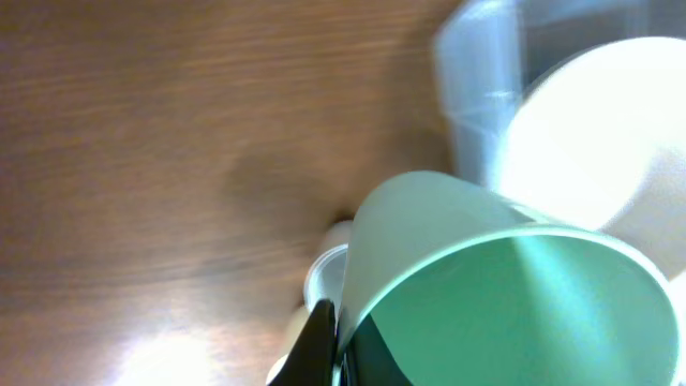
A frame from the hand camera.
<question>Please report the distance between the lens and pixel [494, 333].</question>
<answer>13.6 centimeters</answer>
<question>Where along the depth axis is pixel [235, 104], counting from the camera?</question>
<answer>29.8 centimeters</answer>
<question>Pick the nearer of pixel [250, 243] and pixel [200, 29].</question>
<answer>Pixel [200, 29]</answer>
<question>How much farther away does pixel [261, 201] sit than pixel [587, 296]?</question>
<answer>20.3 centimeters</answer>
